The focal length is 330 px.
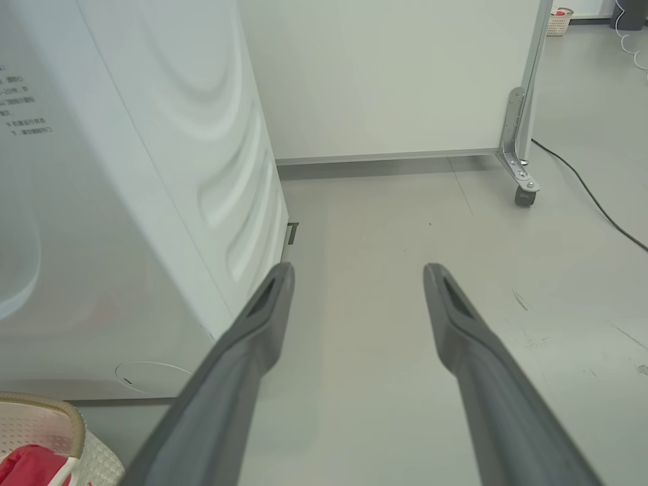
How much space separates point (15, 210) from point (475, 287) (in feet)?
2.10

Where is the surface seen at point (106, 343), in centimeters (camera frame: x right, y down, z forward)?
(-24.6, 11.4, 37.9)

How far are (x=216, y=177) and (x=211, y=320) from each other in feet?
0.56

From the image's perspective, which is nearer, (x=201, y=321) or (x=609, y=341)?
(x=201, y=321)

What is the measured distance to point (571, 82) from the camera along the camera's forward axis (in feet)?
4.69

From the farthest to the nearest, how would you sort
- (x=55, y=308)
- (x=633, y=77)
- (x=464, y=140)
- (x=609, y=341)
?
(x=633, y=77)
(x=464, y=140)
(x=609, y=341)
(x=55, y=308)

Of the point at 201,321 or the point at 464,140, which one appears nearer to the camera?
the point at 201,321

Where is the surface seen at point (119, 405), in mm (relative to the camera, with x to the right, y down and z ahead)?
(-318, 252, 508)

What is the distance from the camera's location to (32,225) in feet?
0.90

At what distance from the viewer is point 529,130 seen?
837 mm

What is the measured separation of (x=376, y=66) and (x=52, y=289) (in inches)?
28.97

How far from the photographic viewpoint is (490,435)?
57mm

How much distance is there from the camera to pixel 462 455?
1.305 ft

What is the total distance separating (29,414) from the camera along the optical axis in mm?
389

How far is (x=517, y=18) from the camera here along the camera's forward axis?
68.9cm

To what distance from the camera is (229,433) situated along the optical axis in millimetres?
61

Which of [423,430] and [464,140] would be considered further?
[464,140]

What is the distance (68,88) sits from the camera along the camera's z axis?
21.0 cm

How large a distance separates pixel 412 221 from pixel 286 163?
15.21 inches

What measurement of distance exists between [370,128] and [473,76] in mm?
262

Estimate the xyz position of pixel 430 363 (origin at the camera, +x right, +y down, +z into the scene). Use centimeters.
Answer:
(17.0, 19.1, 50.2)

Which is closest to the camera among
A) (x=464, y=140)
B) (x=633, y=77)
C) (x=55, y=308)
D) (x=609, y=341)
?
(x=55, y=308)

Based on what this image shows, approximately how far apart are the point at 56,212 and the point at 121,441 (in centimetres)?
37.9
